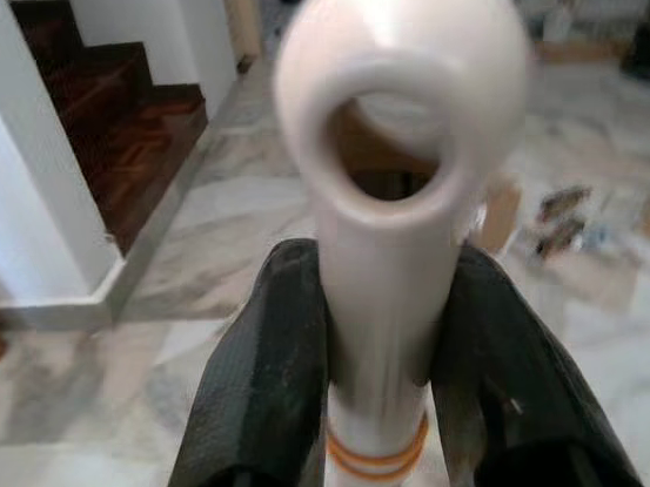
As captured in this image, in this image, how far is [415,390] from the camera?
0.292 ft

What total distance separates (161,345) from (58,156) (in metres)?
0.45

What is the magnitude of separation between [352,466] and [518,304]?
0.06 m

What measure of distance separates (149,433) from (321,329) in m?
0.98

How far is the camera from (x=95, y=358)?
108.1 centimetres

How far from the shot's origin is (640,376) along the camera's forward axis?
918mm

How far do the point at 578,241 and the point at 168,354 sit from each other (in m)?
1.04

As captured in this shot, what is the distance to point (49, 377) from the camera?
105.1cm

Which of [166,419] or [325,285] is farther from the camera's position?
[166,419]

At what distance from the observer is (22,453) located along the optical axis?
0.92 metres

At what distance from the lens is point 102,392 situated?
1.01 m

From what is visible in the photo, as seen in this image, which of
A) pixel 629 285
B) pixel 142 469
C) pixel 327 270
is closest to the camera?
pixel 327 270

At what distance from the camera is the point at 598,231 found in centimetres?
124.4

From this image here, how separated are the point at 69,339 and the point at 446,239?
1247 mm

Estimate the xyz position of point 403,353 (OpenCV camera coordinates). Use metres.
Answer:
(0.013, 0.018, 0.078)

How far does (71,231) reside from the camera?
1019mm

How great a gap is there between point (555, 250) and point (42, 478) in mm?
1204

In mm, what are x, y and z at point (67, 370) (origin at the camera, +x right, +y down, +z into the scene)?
(-554, 273, 1061)

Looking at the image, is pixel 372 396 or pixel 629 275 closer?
pixel 372 396

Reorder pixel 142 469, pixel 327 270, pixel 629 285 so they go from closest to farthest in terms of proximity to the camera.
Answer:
pixel 327 270 → pixel 142 469 → pixel 629 285

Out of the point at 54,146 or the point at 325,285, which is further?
the point at 54,146

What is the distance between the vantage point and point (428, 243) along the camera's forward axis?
6.2cm

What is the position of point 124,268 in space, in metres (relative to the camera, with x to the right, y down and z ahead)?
(-0.495, 0.060, 1.202)
